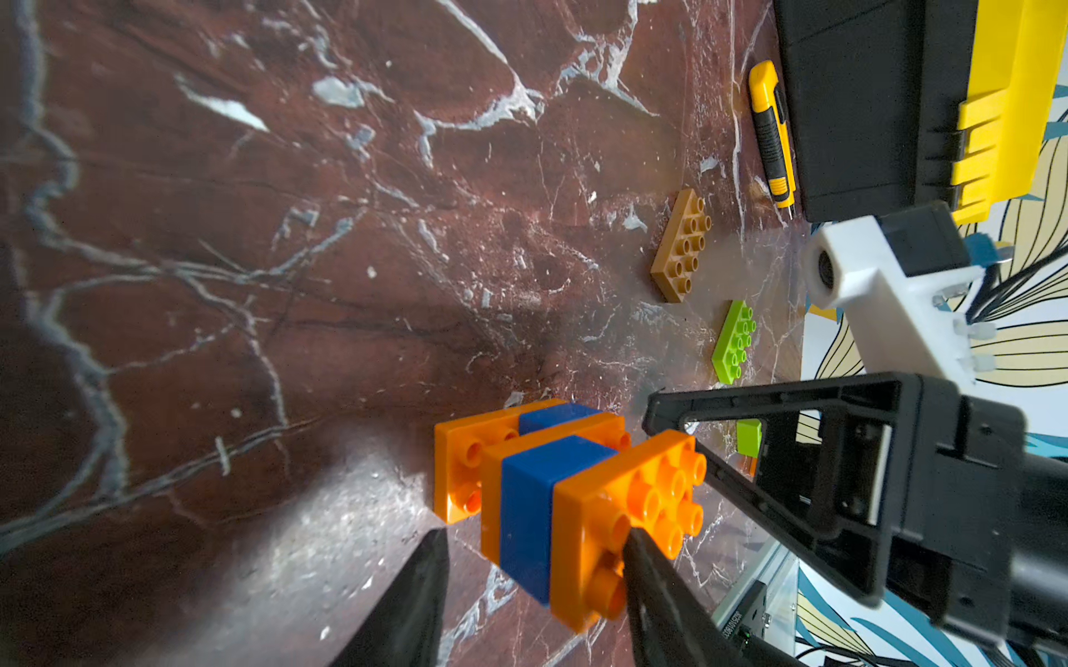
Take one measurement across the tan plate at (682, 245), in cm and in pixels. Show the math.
Actual size: about 6.7 cm
Edges: (664, 299), (697, 194)
Size in the image = sqrt((697 - 664)^2 + (299 - 194)^2) = 110 px
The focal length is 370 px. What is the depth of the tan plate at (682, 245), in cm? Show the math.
Depth = focal length * actual size / size in the image = 370 * 6.7 / 110 = 22.5 cm
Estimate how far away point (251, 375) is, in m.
0.097
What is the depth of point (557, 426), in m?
0.136
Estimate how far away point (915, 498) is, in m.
0.109
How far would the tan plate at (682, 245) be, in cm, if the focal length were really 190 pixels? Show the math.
Depth = focal length * actual size / size in the image = 190 * 6.7 / 110 = 11.6 cm
